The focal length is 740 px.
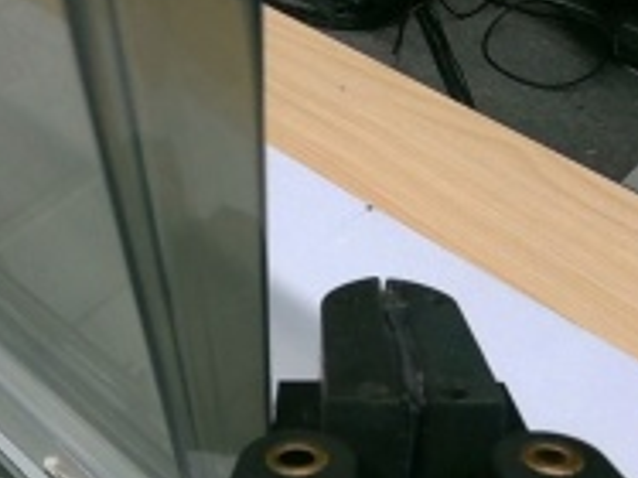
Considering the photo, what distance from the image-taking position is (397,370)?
0.265ft

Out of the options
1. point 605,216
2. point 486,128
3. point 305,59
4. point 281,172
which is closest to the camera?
point 281,172

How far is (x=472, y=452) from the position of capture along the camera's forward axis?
2.96 inches

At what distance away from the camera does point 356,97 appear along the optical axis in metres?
0.332

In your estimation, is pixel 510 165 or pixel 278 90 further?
pixel 278 90

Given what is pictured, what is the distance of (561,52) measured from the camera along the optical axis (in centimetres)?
155.2

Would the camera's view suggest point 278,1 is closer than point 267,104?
No

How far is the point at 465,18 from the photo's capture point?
1623 millimetres

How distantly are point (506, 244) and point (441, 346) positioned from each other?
0.198 meters

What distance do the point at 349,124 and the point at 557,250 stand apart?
10.2 centimetres

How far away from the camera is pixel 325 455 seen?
0.224 ft

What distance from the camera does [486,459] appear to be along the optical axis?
69 millimetres

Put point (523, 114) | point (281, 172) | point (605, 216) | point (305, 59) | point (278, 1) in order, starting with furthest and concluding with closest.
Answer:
1. point (278, 1)
2. point (523, 114)
3. point (305, 59)
4. point (605, 216)
5. point (281, 172)

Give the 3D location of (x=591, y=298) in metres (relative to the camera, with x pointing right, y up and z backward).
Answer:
(0.096, -0.021, -0.260)

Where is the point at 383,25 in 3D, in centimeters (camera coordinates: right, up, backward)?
(13.4, 43.9, -157.8)

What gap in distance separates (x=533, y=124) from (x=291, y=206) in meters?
1.222

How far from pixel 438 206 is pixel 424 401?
8.52 inches

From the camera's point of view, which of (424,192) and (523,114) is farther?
(523,114)

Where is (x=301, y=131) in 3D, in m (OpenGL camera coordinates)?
(-0.007, 0.044, -0.313)

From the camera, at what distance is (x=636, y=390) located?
20.4cm

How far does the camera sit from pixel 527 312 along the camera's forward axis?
0.222 m

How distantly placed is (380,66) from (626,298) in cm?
15.7
